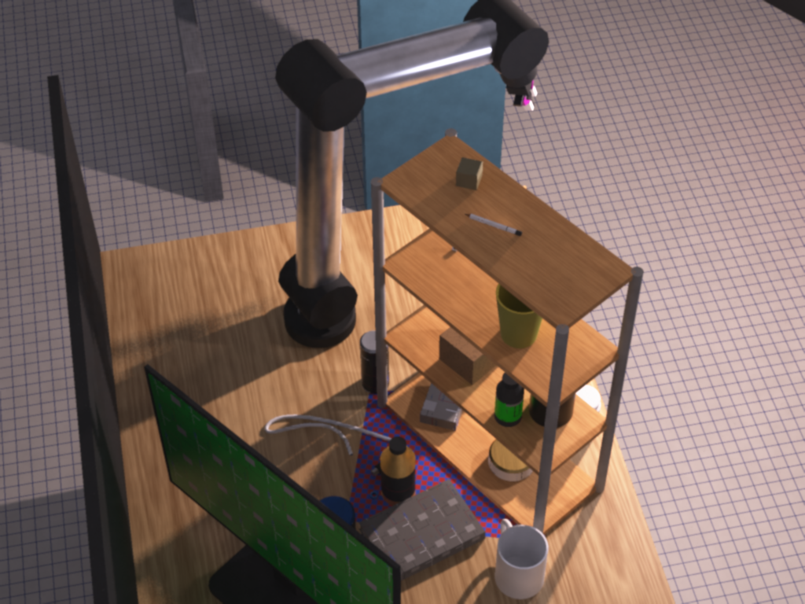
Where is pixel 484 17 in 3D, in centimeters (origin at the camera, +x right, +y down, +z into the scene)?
(14.3, -49.4, 264.9)

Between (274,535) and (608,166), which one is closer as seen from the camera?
(274,535)

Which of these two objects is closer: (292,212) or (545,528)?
(545,528)

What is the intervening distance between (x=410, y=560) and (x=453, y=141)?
72.3 cm

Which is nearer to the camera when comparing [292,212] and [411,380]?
[411,380]

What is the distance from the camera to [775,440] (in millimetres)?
3799

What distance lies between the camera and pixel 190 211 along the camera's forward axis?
430.0cm

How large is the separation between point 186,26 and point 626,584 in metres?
2.122

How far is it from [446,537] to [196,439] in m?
0.493

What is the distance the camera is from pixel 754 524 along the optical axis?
3.645m

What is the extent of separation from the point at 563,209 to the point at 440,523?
5.928 ft

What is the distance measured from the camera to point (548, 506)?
268.9 cm

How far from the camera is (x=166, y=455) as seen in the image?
258.5 cm

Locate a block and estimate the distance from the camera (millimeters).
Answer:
[468,173], 2346 millimeters

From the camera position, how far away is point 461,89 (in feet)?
13.079

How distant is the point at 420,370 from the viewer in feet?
8.657

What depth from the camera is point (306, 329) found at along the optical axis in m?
2.914

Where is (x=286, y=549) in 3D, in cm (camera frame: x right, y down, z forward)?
(-18.6, 39.6, 244.3)
